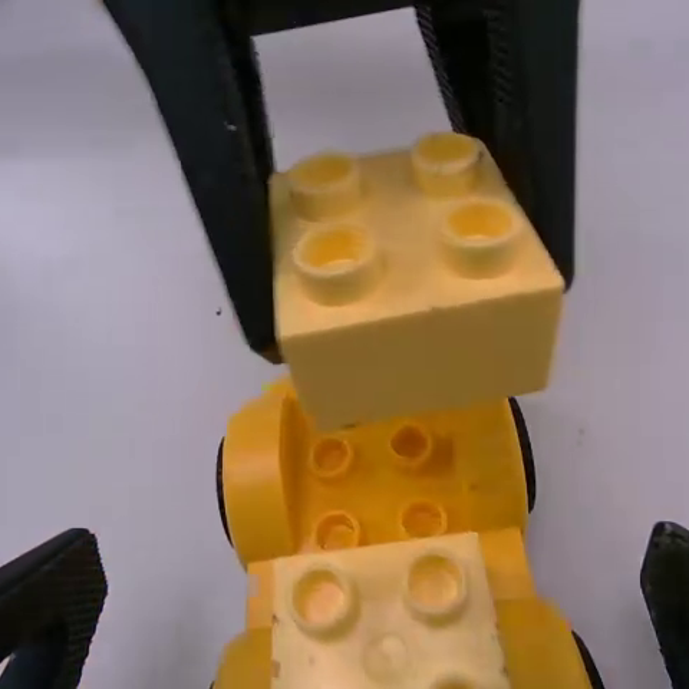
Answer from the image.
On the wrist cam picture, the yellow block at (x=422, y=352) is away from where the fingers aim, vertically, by 1.7 inches up.
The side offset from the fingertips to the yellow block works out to 0.2 inches right.
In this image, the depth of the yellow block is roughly 2.6 inches.
